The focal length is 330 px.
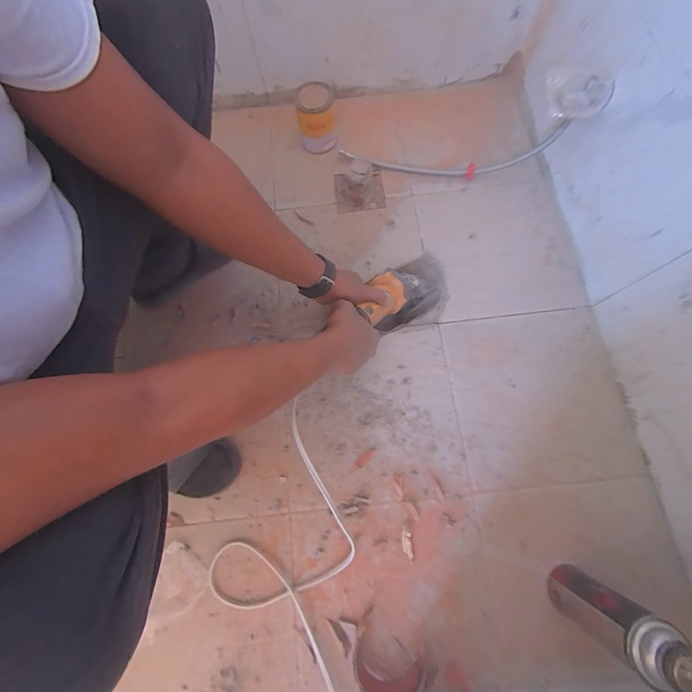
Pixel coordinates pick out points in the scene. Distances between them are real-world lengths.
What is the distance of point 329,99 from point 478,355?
0.597 metres

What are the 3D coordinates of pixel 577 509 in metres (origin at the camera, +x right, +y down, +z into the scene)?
(0.373, 0.263, 0.526)

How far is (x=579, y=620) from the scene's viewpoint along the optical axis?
1.467ft

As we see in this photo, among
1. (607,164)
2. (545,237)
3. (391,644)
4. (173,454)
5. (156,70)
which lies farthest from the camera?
(545,237)

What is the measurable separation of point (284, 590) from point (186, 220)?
540mm

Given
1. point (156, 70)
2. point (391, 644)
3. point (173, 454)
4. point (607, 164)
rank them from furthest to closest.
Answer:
point (607, 164) → point (391, 644) → point (156, 70) → point (173, 454)

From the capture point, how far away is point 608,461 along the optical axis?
0.542 m

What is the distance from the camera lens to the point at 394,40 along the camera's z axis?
2.311 feet

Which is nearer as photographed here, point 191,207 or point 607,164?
point 191,207

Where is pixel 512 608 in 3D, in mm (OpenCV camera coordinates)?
(254, 398, 495)

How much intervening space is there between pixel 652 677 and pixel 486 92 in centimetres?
104.1

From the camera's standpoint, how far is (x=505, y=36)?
69.8 centimetres

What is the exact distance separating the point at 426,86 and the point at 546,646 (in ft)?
3.676

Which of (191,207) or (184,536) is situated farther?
(184,536)

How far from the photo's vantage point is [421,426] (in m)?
0.566

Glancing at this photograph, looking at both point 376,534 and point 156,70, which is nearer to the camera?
point 156,70

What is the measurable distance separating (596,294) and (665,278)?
4.97 inches

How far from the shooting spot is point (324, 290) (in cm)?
50.5

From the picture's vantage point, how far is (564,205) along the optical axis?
66.7 centimetres

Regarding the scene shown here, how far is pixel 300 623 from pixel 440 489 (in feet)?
0.949

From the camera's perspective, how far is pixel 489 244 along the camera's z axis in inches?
26.26

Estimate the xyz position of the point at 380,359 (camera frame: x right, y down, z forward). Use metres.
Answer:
(0.064, 0.024, 0.602)

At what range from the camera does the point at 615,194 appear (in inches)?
21.04
